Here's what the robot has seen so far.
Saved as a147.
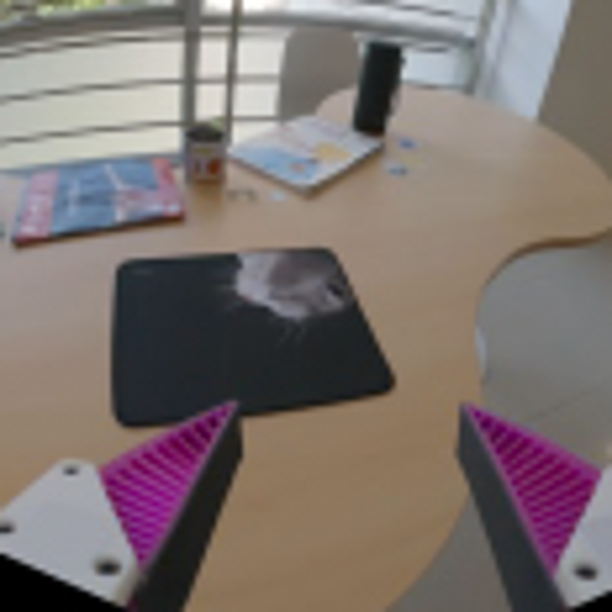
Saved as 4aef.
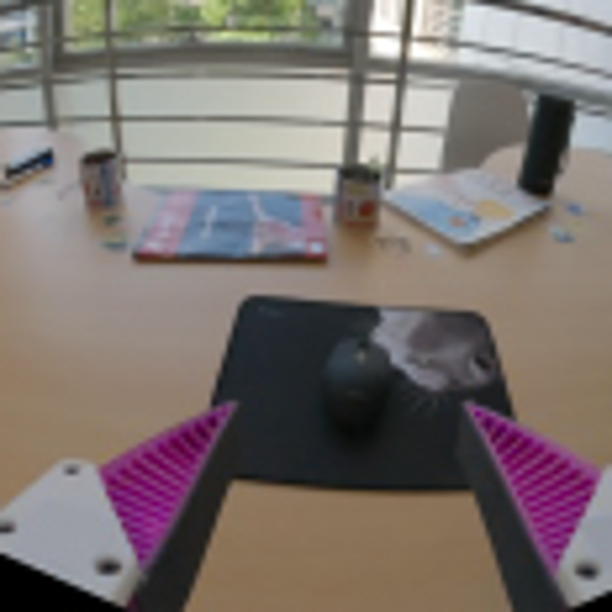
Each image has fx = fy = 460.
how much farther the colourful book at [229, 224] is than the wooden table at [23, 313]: 6.8 inches
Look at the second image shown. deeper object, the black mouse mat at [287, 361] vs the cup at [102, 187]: the cup
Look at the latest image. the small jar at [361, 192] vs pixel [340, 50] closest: the small jar at [361, 192]
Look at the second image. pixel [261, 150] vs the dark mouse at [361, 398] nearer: the dark mouse at [361, 398]
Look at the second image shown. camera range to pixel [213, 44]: 69.3 inches
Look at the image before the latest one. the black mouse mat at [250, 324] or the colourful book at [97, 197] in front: the black mouse mat
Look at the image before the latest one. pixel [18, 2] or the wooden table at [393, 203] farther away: pixel [18, 2]
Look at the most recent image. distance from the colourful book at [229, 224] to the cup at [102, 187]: 9.4 inches
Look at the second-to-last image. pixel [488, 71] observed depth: 83.8 inches
